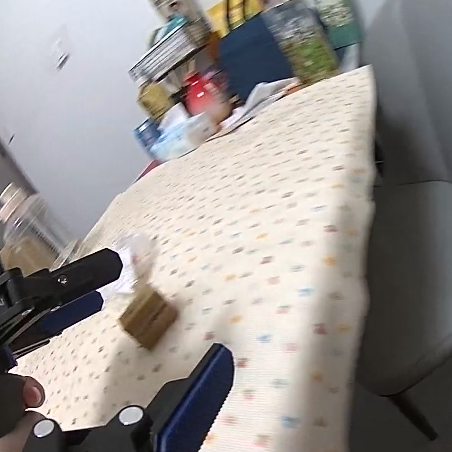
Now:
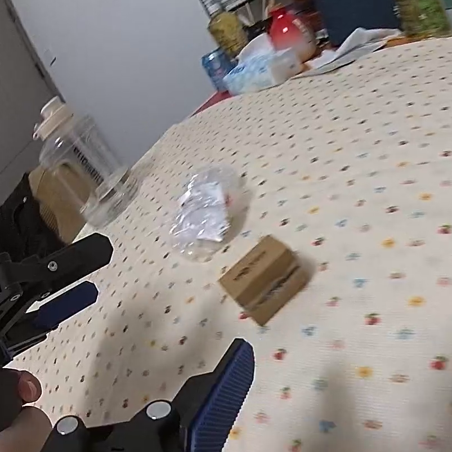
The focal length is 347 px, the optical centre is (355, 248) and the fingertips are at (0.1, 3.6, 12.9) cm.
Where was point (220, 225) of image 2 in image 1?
[130, 280]
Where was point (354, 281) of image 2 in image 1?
[203, 312]
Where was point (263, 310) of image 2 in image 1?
[147, 339]
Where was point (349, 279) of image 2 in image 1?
[201, 310]
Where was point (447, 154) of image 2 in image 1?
[288, 195]
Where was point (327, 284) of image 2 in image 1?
[188, 316]
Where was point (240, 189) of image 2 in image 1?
[151, 249]
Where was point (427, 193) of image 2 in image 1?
[264, 232]
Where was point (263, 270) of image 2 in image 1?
[140, 309]
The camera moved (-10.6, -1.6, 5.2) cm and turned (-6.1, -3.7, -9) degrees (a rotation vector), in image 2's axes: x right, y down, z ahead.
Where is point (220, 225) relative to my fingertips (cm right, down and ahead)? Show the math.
Match in image 1: (130, 280)
Lens distortion: too large to triangulate
Depth: about 27.5 cm
Right of the camera: about -11.3 cm
Down from the camera: about -2.0 cm
From the fingertips = (right, down, depth) - fingertips = (-11.3, -2.0, 27.5) - (0.1, 3.6, 12.9) = (-11.4, -5.6, 14.6) cm
Is that point where the fingertips would close? no
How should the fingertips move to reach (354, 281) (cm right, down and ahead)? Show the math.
Match in image 1: (203, 312)
Lens distortion: too large to triangulate
Depth: about 21.0 cm
Right of the camera = (x - centre x) * depth / focal length = (354 - 355) * 21.0 / 347 = -0.1 cm
Down from the camera = (y - centre y) * depth / focal length = (281 - 248) * 21.0 / 347 = 2.0 cm
From the fingertips = (right, down, depth) - fingertips = (-0.1, 2.0, 21.0) - (0.1, 3.6, 12.9) = (-0.2, -1.6, 8.1) cm
Is that point where the fingertips would close? no
